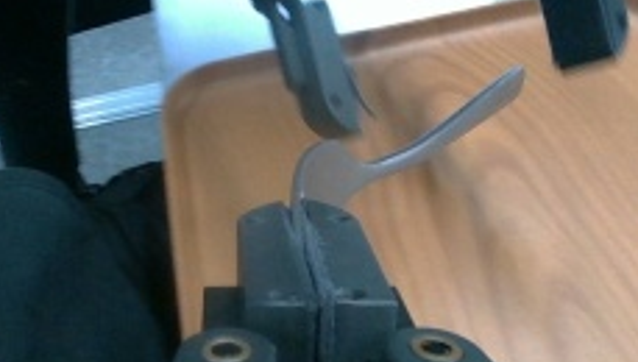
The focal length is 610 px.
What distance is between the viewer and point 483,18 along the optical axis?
348 millimetres

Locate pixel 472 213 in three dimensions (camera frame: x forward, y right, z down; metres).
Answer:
(0.265, 0.063, 0.014)

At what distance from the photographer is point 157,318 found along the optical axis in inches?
10.48

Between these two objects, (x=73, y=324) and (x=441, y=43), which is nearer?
(x=73, y=324)

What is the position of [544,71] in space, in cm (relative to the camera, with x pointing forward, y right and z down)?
(32.5, 11.1, -5.4)

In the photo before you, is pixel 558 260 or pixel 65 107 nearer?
pixel 558 260

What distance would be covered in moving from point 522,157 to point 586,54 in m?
0.083

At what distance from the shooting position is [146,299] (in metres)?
0.274

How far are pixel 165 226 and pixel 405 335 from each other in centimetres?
27.8

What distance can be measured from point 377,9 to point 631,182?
0.581 ft

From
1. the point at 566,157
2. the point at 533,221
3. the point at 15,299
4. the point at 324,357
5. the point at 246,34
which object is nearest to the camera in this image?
the point at 324,357

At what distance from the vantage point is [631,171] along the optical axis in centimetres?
27.6

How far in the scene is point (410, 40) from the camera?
1.130 feet

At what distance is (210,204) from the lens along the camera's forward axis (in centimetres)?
27.7

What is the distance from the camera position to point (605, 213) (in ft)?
0.858

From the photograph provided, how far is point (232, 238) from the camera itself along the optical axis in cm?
26.4

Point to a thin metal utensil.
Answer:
(410, 154)
